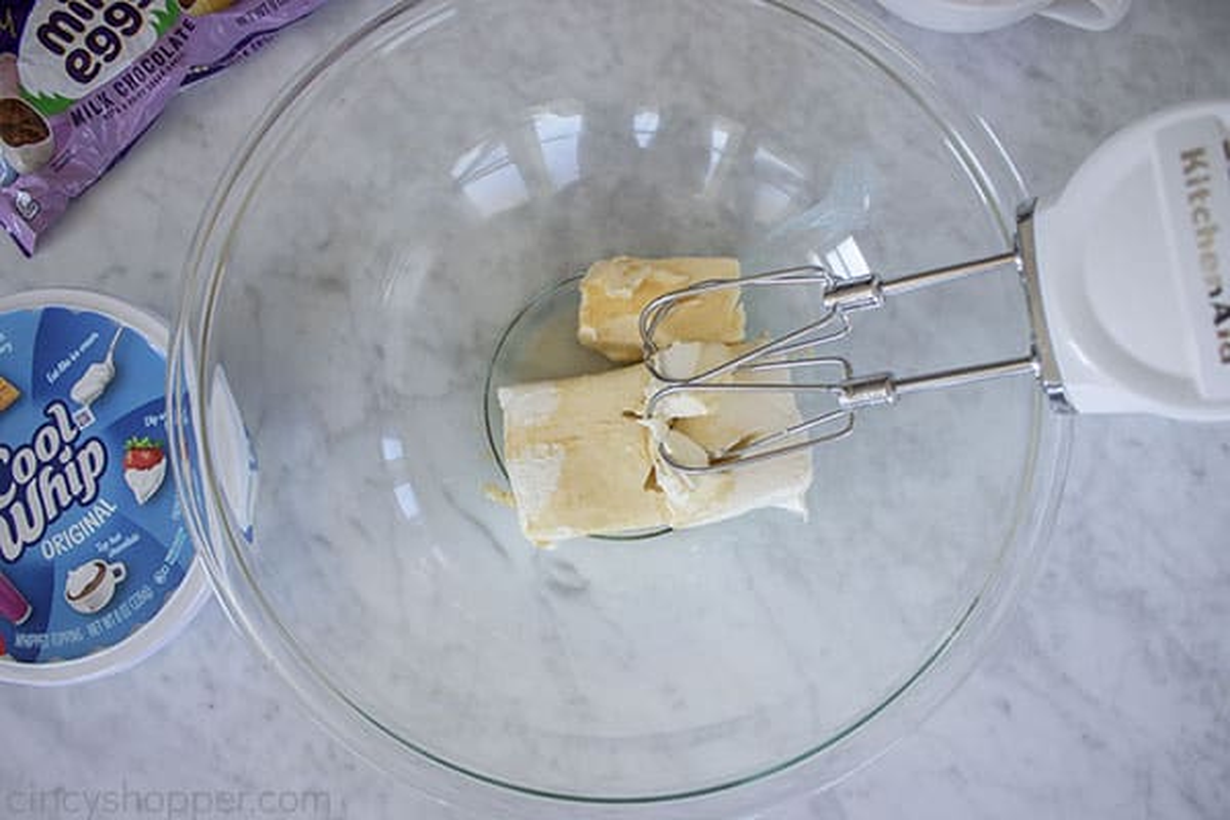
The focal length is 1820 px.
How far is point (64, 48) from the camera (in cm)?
76.0
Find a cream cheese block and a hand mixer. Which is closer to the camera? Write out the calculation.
Cream cheese block: pixel (622, 454), depth ≈ 73.6 cm
Hand mixer: pixel (1075, 281), depth ≈ 58.6 cm
Compare the depths: 58.6 < 73.6
Closer: hand mixer
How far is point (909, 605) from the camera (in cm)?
74.5
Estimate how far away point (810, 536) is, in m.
0.77
